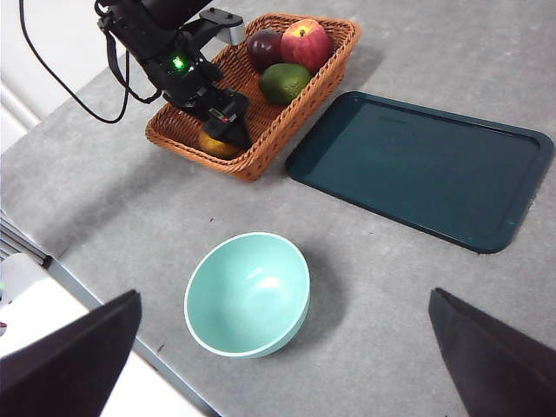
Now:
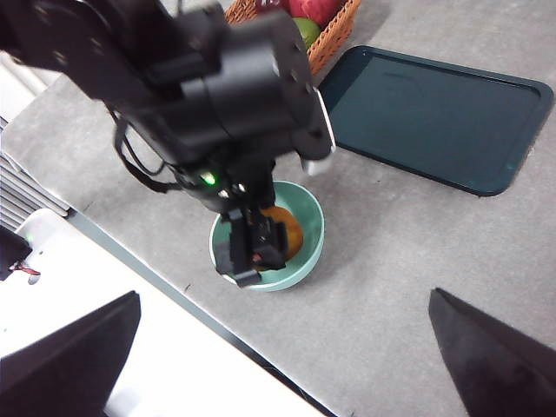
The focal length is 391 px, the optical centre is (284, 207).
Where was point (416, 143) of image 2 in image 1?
[410, 194]
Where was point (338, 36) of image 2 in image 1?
[329, 82]
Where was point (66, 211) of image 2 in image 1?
[43, 259]
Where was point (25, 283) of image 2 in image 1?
out of view
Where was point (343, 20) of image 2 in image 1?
[334, 66]
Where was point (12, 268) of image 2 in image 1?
out of view
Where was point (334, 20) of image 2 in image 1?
[325, 66]
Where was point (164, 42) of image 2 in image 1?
moved
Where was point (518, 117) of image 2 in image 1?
[517, 169]
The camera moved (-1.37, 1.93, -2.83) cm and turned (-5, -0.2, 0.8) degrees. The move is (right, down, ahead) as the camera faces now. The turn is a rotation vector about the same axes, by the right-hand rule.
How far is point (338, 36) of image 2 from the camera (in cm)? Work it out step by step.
In image 1: (329, 82)
Lens distortion: small
Corrected for the turn = (329, 82) rotated by (5, 0.2, -0.8) degrees = (330, 42)
Shift in x = 330 - 338 = -8 px, too small to triangulate
Depth by eye ~ 54.4 cm
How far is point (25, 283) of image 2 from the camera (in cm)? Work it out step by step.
In image 1: out of view, so can't triangulate
Depth by eye ~ 51.0 cm
